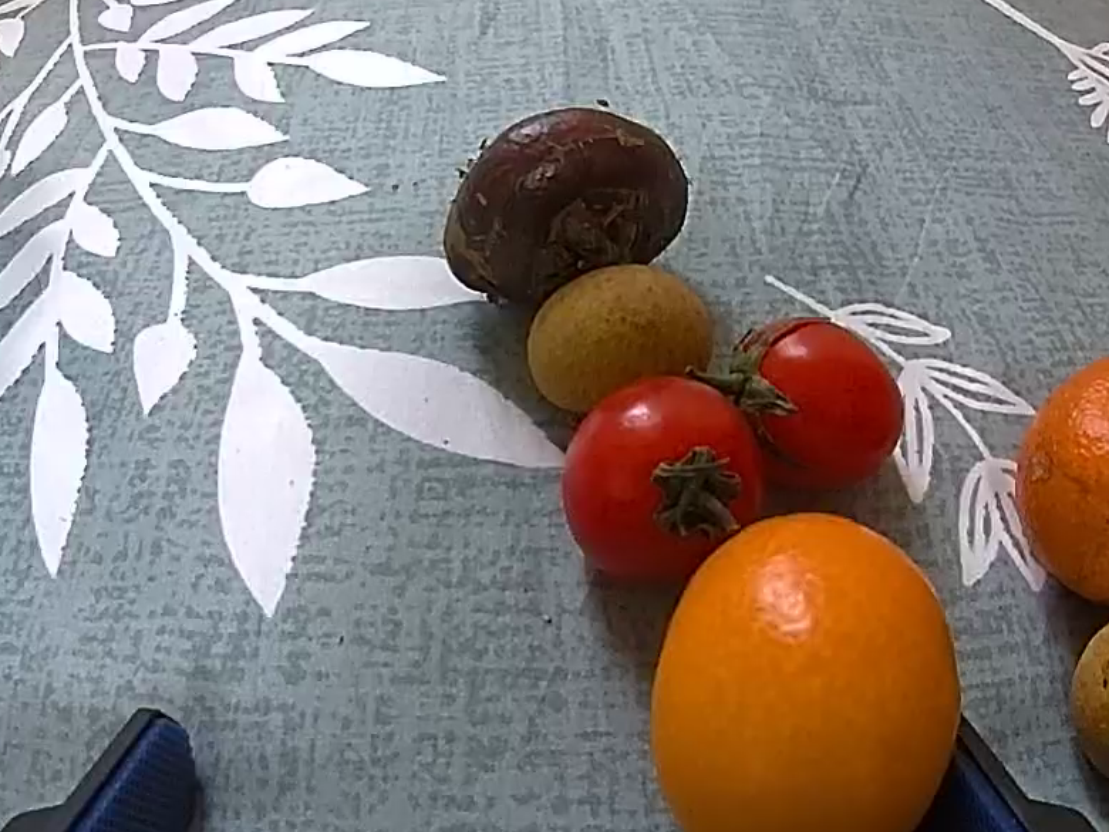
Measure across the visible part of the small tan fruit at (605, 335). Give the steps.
True size ~ 2.9 cm
Edge pixels: (528, 366), (701, 298)
Apparent size = sqrt((701 - 528)**2 + (366 - 298)**2) = 186 px
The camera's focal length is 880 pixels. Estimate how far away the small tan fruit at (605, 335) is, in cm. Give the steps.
Depth = focal length * true size / apparent size = 880 * 2.9 / 186 = 13.7 cm
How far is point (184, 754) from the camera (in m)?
0.108
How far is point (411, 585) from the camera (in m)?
0.128
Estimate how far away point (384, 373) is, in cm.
15.2
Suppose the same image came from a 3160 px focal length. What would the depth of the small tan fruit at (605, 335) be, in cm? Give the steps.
Depth = focal length * true size / apparent size = 3160 * 2.9 / 186 = 49.3 cm
